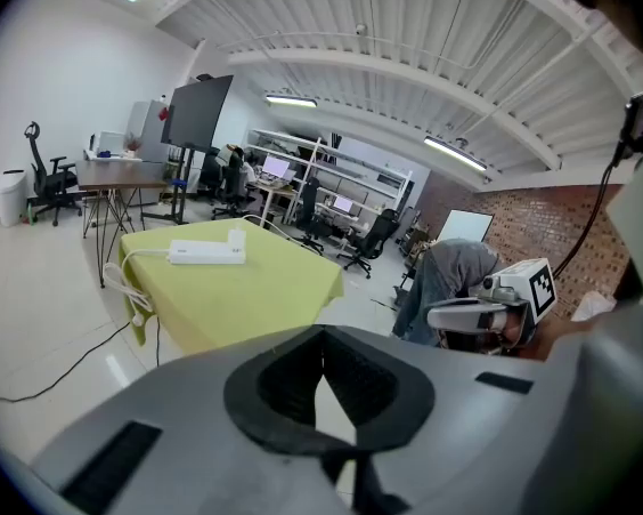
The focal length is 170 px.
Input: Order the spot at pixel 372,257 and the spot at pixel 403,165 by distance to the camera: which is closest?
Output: spot at pixel 372,257
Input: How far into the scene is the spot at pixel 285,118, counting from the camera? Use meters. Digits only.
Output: 3.58
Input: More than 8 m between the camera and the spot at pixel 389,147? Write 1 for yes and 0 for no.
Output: 0
